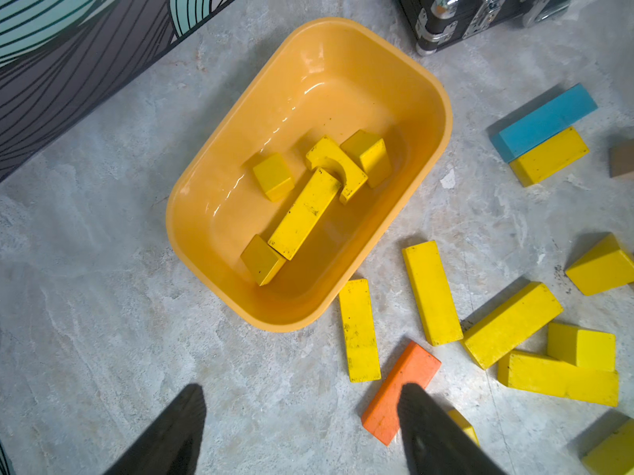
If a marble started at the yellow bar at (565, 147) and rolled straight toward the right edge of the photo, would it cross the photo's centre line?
no

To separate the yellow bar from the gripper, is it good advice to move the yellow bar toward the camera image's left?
no

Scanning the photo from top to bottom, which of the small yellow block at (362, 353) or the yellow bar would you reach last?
the small yellow block

